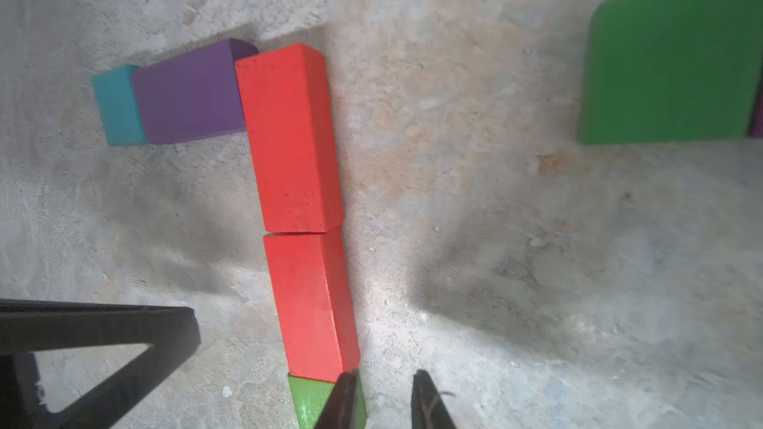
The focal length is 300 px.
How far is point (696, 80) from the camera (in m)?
0.065
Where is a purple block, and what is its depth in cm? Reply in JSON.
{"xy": [188, 96], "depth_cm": 12.2}
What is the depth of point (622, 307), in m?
0.094
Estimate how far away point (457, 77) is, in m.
0.099
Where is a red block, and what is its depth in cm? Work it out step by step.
Pixel: (283, 76)
Opposite edges: (250, 147), (333, 134)
Apparent size = sqrt((333 - 250)^2 + (147 - 134)^2) = 84 px
Physical size ≈ 3.2 cm
Depth = focal length * physical size / apparent size = 300 * 3.2 / 84 = 11.4 cm
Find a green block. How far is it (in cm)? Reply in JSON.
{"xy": [677, 46], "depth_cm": 6.5}
